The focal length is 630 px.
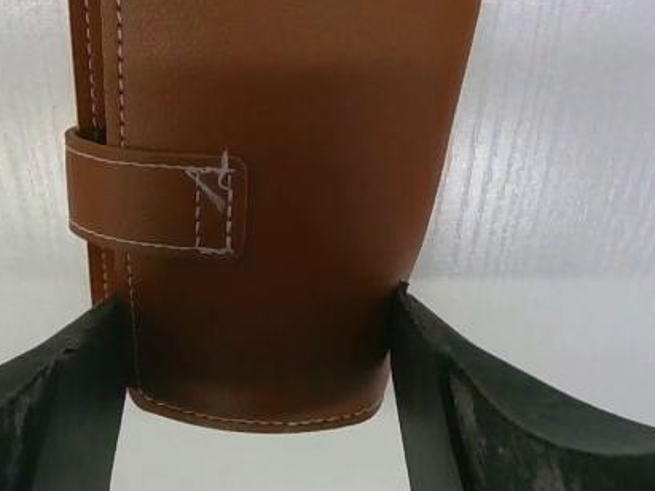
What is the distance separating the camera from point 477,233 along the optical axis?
15.8 cm

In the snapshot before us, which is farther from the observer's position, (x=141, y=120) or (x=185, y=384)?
(x=185, y=384)

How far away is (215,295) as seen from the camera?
0.434 feet

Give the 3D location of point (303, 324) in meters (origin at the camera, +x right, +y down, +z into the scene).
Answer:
(-0.005, 0.017, 0.138)

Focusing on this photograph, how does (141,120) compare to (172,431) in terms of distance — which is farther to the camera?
(172,431)

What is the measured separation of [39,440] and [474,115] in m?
0.110

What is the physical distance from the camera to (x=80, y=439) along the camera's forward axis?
3.72 inches

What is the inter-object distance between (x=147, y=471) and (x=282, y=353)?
8.4 cm

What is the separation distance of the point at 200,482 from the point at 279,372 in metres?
0.077

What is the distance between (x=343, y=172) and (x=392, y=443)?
10.1 cm

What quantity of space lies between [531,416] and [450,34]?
3.02 inches

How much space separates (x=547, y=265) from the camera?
164 mm

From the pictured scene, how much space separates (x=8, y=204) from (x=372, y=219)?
0.089m

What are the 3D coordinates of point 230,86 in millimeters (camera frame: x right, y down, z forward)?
(-18, -29, 114)

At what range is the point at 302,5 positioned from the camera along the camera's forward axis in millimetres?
111

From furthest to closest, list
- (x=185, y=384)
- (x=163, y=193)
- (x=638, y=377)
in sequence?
1. (x=638, y=377)
2. (x=185, y=384)
3. (x=163, y=193)

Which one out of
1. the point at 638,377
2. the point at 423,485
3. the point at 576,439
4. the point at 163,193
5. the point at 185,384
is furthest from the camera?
the point at 638,377

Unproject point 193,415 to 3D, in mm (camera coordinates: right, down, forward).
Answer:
(-31, 40, 146)

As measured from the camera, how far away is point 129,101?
4.50 inches

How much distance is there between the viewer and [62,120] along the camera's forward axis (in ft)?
0.455

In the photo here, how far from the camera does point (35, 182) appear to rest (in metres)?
0.146

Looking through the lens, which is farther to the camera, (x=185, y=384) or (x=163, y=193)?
(x=185, y=384)

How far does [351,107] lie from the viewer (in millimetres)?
120
